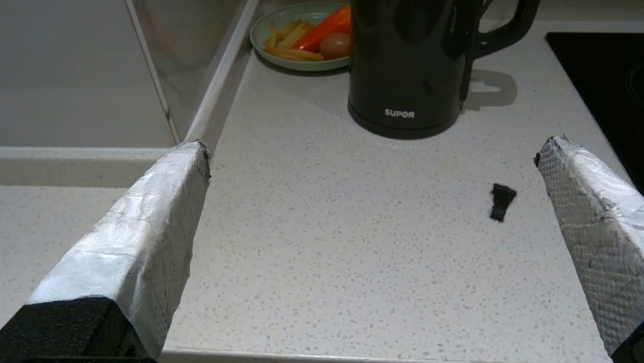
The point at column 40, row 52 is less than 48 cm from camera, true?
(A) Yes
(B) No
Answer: A
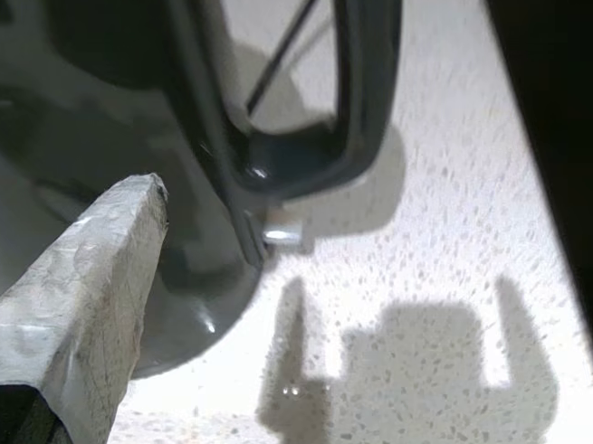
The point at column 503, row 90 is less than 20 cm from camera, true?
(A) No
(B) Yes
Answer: A
